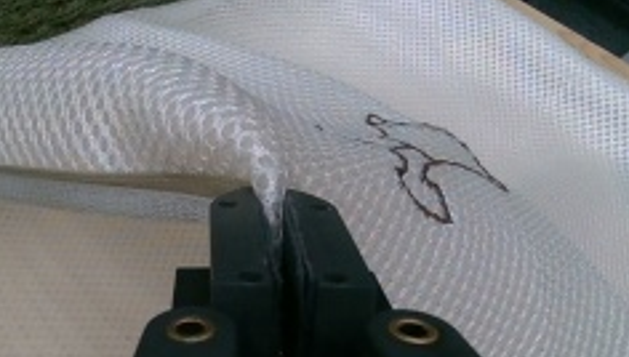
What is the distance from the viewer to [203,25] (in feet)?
1.10

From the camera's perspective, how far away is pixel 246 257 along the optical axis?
0.282 feet

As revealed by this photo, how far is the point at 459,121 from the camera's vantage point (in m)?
0.33

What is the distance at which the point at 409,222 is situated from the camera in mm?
182

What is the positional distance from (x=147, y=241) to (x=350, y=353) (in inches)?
7.25

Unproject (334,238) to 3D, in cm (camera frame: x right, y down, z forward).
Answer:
(0.3, 1.0, 9.3)

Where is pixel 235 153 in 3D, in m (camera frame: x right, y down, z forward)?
(-0.018, -0.006, 0.128)

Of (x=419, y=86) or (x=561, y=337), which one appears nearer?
(x=561, y=337)

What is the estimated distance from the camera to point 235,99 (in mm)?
142

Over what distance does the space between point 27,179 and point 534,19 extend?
0.34 meters

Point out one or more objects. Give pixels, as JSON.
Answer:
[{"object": "small bird drawing", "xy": [430, 174]}]

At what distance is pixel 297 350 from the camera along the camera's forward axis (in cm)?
8.3

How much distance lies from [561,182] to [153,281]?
0.696ft

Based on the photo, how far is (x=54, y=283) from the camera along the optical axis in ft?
0.74

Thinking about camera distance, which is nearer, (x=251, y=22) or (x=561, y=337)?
(x=561, y=337)

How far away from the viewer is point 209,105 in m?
0.14

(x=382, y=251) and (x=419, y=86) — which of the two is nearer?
(x=382, y=251)

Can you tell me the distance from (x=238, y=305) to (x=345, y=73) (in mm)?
270
